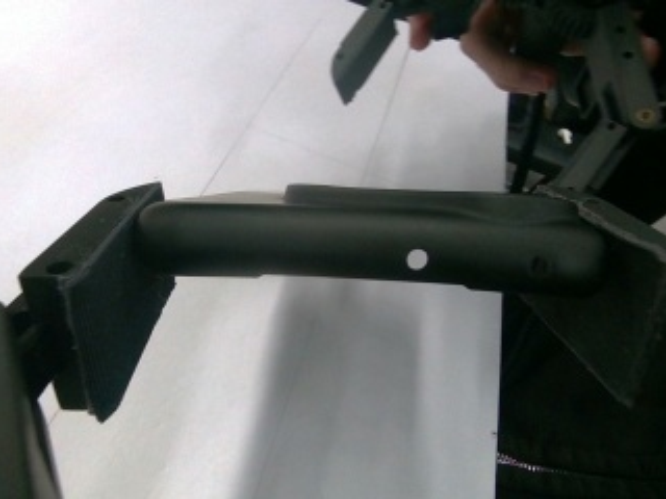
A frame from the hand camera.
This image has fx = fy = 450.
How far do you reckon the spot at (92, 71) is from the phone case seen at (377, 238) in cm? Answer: roughly 32.5cm
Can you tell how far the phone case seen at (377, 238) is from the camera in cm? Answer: roughly 8.1cm
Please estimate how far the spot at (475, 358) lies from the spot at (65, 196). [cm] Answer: roughly 25.4cm
